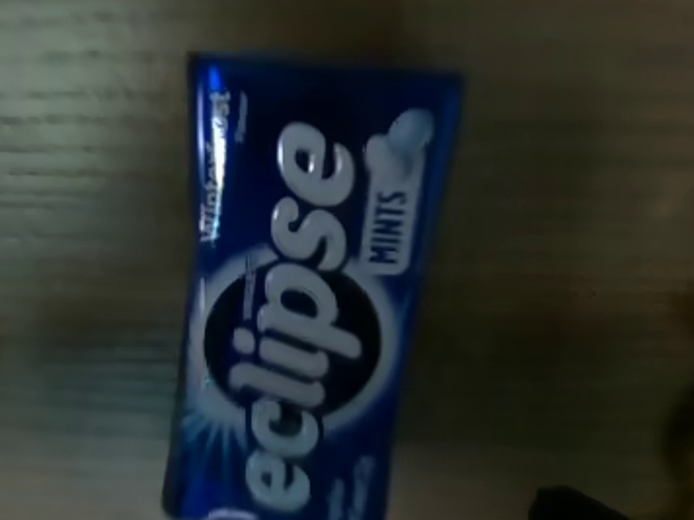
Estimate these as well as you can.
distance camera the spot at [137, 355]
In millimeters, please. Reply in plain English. Relative to the camera, the spot at [137, 355] sits at a depth of 116 mm.
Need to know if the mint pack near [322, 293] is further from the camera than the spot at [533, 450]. no
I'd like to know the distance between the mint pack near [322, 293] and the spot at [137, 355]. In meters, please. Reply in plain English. The direct distance between the mint pack near [322, 293] and the spot at [137, 355] works out to 0.046 m.
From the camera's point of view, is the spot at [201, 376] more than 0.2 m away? no
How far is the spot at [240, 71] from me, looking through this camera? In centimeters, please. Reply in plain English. The camera sees the spot at [240, 71] at a depth of 8.4 cm.
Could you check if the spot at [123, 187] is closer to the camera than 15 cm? yes
